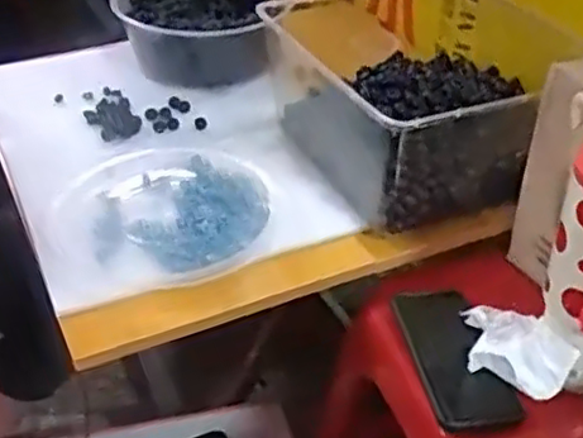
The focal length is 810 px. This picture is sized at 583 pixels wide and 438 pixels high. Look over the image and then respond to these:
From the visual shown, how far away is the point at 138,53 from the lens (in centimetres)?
102.8

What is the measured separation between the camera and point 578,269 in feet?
2.082

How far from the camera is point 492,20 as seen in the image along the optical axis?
3.385 ft

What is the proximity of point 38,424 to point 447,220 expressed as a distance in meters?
0.683

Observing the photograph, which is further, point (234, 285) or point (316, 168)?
point (316, 168)

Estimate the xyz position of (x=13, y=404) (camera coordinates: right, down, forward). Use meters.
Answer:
(-0.375, 0.250, 1.088)

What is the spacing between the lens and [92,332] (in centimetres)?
70.7

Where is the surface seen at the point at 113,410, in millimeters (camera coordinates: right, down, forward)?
(-280, 301, 1263)

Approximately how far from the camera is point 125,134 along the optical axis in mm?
953

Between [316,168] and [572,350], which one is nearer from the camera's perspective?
[572,350]

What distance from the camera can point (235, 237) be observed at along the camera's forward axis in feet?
2.560

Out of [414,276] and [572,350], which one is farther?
[414,276]

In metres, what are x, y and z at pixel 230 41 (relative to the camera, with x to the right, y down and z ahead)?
(-0.075, -0.220, 1.004)

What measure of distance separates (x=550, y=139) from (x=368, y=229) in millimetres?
198

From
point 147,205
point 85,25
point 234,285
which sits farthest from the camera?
point 85,25

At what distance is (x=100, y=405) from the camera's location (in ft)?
4.147

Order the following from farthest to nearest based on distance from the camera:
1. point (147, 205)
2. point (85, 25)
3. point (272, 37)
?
1. point (85, 25)
2. point (272, 37)
3. point (147, 205)

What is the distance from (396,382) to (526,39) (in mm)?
510

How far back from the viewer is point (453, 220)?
0.820 meters

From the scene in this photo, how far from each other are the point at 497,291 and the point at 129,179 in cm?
40.6

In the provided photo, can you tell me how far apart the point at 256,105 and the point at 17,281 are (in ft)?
1.175

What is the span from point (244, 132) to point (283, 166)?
3.30 inches

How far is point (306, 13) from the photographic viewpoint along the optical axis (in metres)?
1.242
